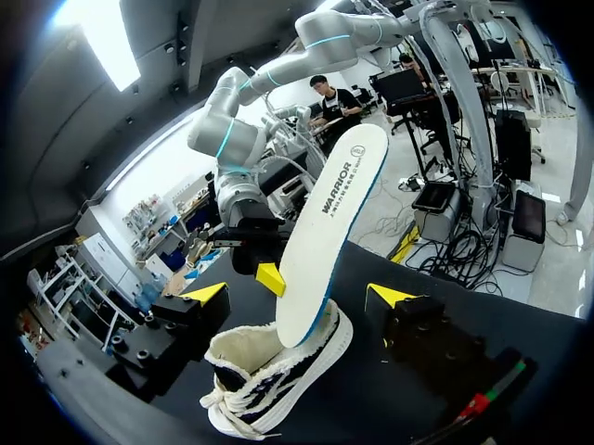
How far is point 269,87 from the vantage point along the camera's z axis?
1.498 ft

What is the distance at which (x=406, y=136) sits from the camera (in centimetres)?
260.1

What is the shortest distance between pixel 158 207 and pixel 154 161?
3.558ft

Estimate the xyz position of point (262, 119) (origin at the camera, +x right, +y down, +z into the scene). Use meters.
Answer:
(-0.280, -0.758, 1.347)

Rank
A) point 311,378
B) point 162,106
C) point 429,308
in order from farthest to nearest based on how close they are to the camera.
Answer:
1. point 162,106
2. point 311,378
3. point 429,308

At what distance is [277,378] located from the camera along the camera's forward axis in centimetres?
13.8

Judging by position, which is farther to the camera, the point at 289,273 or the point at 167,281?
the point at 167,281

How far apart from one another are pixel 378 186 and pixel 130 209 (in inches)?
197.06

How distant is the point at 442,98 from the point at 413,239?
0.869 m

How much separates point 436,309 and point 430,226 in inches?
40.45

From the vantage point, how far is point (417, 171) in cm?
175.5

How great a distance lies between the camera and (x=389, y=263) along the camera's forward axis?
281 millimetres

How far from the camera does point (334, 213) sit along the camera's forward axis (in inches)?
6.75

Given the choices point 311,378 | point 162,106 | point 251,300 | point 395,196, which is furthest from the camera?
point 162,106

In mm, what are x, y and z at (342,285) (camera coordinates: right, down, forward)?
(70, 109, 302)

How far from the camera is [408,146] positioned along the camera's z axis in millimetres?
2320

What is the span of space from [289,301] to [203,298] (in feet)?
0.414

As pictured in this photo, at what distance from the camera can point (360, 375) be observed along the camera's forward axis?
0.167 m

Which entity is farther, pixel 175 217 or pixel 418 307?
pixel 175 217

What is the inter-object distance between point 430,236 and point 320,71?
974 mm

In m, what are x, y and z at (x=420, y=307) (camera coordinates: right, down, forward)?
(0.051, 0.037, 0.064)

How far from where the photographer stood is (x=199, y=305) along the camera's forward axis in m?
0.074

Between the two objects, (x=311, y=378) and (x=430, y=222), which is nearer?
(x=311, y=378)
